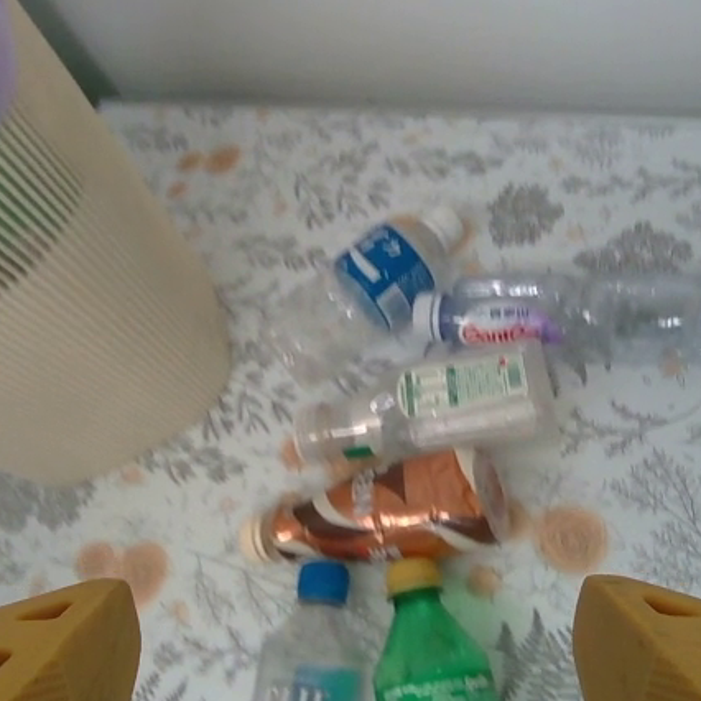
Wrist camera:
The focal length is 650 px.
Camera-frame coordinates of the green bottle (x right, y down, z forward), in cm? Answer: (3.9, 14.7, 31.0)
